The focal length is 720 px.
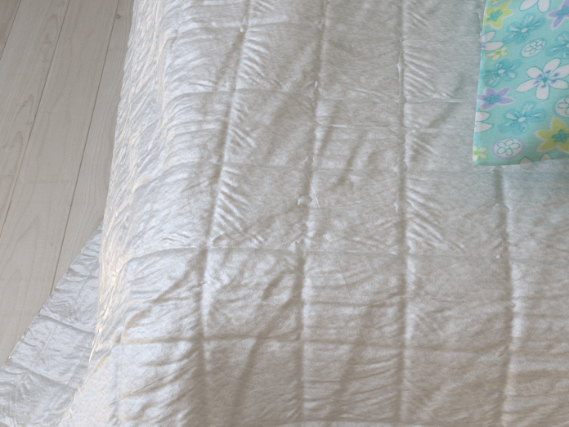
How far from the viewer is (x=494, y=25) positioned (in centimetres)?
63

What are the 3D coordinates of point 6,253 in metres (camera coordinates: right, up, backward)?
(-0.46, -0.07, -1.21)

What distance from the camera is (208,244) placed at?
0.62 metres

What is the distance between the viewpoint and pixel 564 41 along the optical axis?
567mm

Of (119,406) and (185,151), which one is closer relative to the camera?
(119,406)

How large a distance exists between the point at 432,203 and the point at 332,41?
0.67 ft

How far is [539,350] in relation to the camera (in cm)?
58

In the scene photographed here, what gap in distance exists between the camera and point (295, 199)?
63 centimetres

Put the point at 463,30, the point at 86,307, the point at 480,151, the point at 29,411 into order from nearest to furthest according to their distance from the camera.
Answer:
the point at 480,151
the point at 463,30
the point at 29,411
the point at 86,307

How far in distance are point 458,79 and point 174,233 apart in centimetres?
30

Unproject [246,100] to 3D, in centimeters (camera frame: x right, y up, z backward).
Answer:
(-4, 11, -67)

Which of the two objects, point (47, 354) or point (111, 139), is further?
point (111, 139)

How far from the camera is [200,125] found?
0.67m

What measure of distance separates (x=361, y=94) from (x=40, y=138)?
835mm

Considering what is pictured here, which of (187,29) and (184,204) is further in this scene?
(187,29)

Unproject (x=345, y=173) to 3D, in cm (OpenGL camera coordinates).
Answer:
(5, 4, -64)

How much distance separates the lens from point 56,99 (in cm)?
137

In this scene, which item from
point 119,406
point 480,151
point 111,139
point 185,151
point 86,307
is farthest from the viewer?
point 111,139

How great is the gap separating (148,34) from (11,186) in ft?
1.81

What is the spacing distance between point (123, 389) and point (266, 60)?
32 cm

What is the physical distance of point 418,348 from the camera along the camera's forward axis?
59 cm

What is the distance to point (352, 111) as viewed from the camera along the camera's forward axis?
0.67 m

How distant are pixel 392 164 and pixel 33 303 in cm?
74
